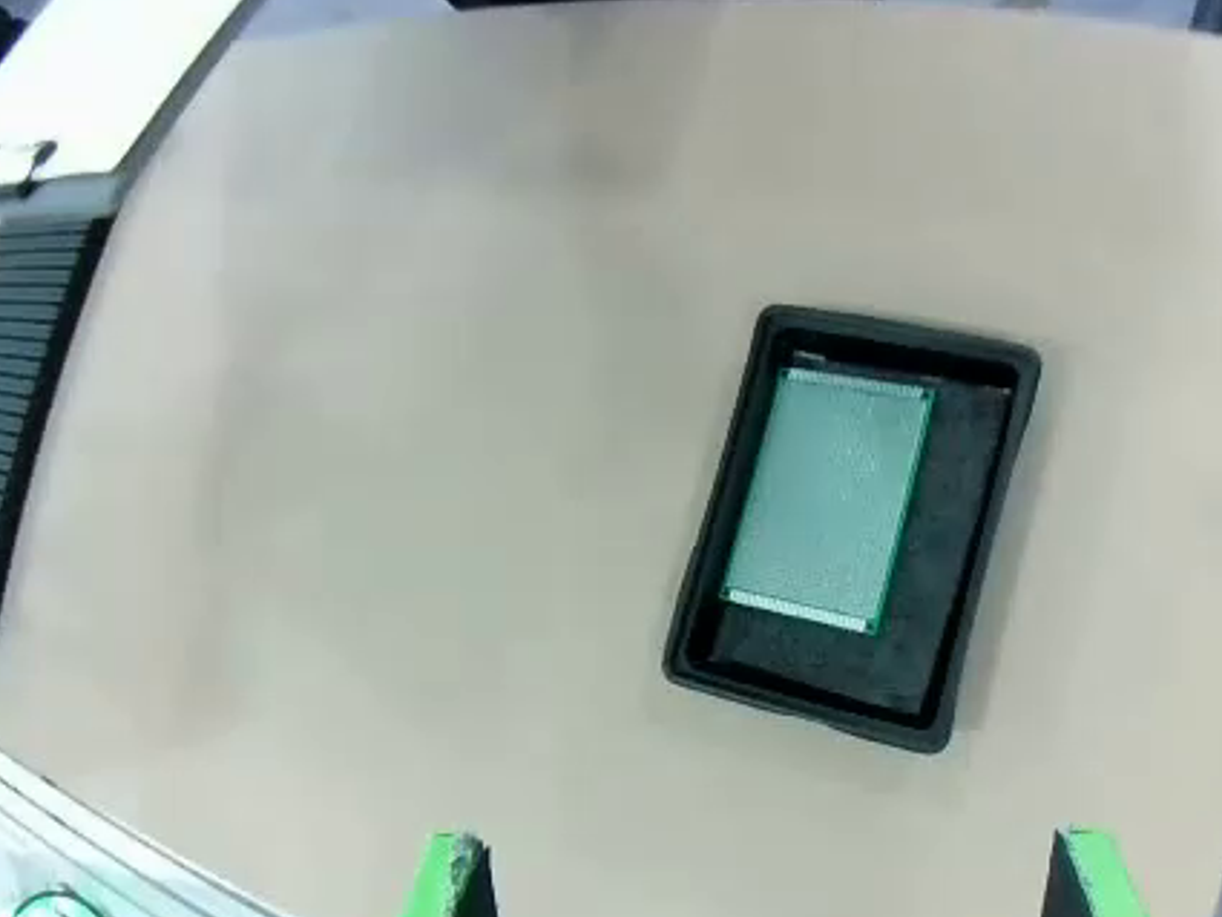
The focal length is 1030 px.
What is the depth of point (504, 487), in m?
0.555
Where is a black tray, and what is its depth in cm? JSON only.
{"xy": [887, 688], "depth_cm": 46.5}
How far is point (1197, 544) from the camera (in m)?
0.445
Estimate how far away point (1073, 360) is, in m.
0.474
